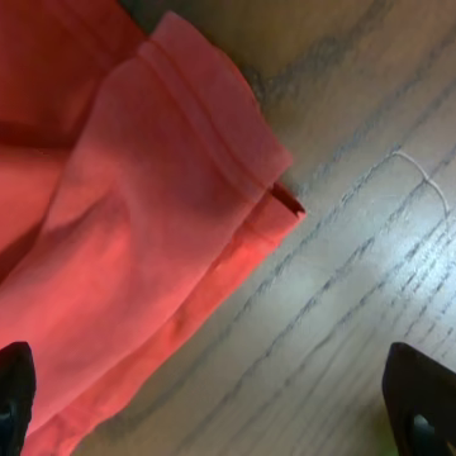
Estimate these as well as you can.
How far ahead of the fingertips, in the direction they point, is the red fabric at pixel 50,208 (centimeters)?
Approximately 8 centimeters

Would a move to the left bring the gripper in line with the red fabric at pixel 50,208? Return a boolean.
True

